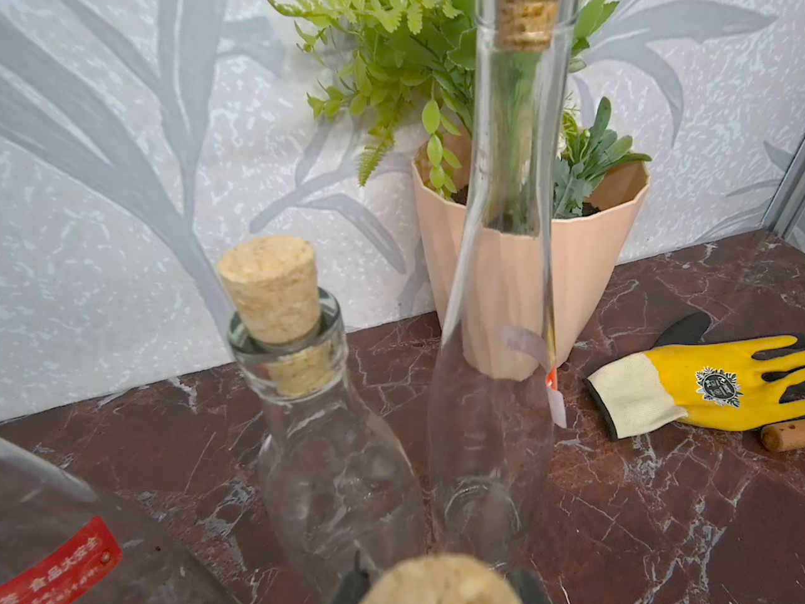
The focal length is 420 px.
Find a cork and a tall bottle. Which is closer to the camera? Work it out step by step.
Cork: at (265, 270), depth: about 9.8 cm
Tall bottle: at (7, 571), depth: about 13.4 cm
Comparison: 9.8 < 13.4
Answer: cork
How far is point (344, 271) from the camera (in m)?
0.48
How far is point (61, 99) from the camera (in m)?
0.31
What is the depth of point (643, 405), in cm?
39.2
